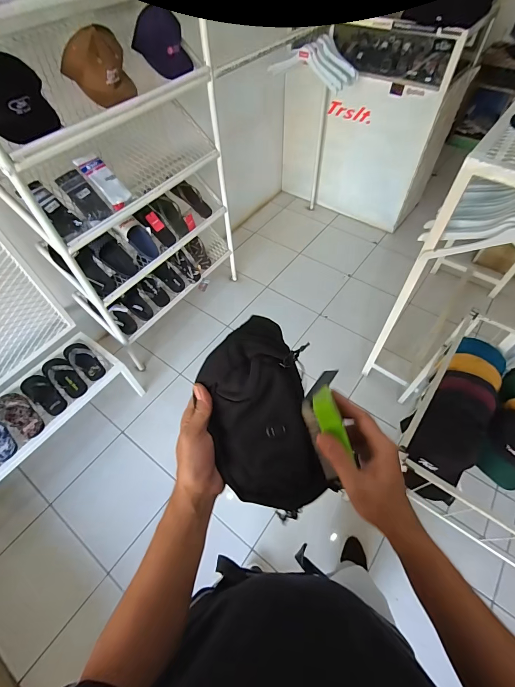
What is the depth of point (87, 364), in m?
1.393
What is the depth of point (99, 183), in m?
1.156
